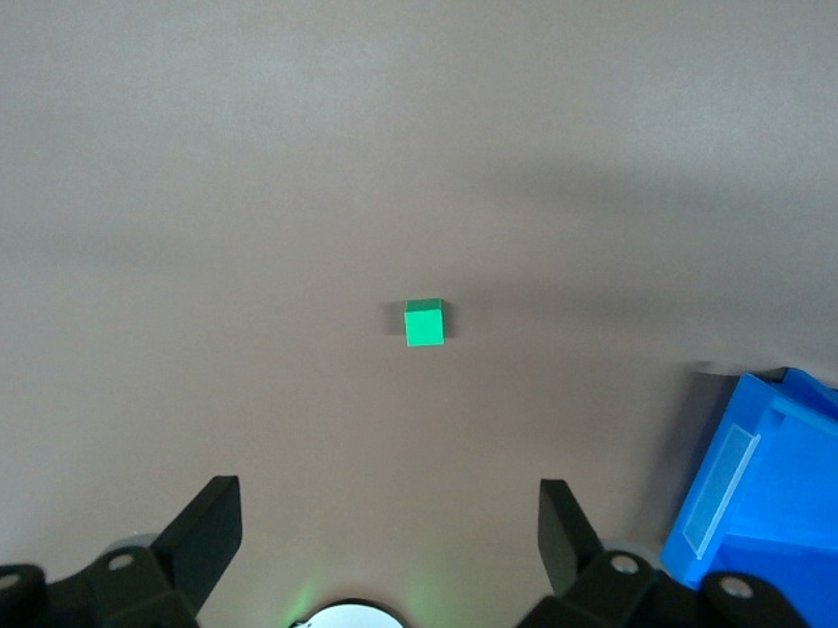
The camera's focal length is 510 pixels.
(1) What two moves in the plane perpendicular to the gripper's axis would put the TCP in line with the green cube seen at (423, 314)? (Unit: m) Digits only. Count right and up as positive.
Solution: 0.010, 0.039
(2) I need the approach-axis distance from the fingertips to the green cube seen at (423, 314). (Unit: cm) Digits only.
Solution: 32.1
